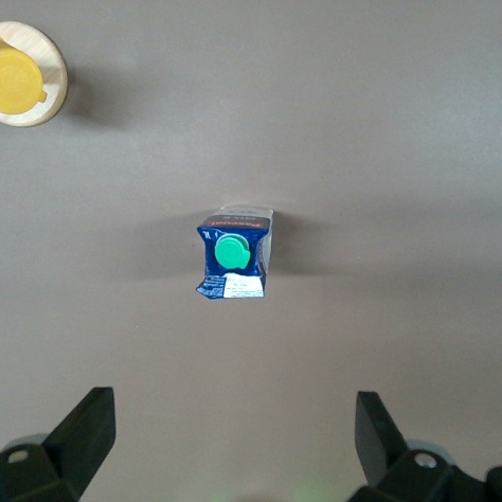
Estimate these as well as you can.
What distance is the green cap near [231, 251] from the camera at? approx. 39.5 centimeters
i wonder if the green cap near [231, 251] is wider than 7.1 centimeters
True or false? false
